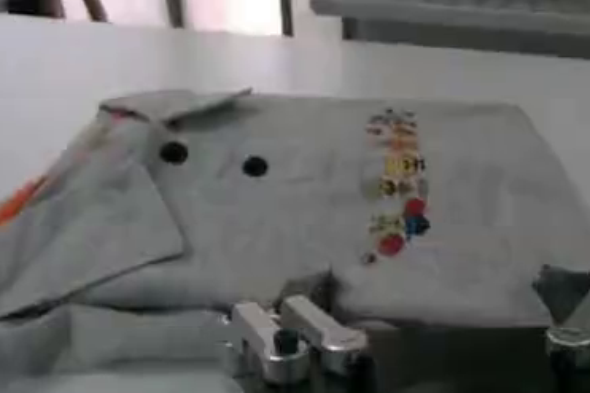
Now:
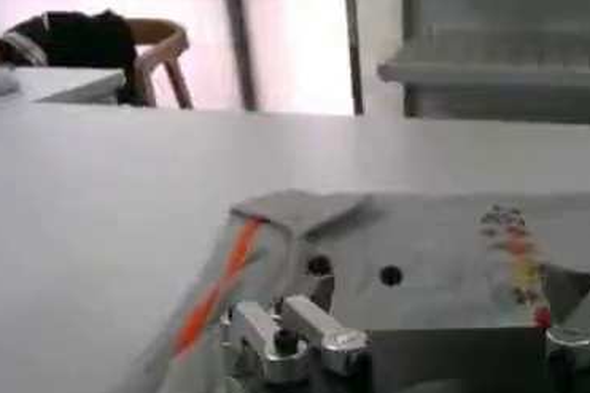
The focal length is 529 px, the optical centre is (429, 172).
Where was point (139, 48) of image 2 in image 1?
out of view
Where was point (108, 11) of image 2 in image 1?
out of view
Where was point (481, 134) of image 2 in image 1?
[402, 56]
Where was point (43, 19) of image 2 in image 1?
out of view
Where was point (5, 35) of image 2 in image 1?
out of view
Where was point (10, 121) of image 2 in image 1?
out of view
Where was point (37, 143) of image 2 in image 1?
out of view
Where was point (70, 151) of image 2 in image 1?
out of view
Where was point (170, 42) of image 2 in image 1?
out of view
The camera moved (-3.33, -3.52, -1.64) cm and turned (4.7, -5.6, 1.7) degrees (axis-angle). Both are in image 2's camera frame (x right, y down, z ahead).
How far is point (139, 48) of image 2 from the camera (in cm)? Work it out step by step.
Match in image 1: out of view, so can't triangulate
Estimated depth ≈ 189.9 cm
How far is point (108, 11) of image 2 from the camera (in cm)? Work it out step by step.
Match in image 1: out of view, so can't triangulate
Estimated depth ≈ 181.2 cm
